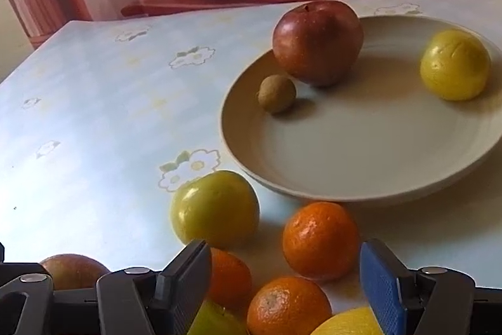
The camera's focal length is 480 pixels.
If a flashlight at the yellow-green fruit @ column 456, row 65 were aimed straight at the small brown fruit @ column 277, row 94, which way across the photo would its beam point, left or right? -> left
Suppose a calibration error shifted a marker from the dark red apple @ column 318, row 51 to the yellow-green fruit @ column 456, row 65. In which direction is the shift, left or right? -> right
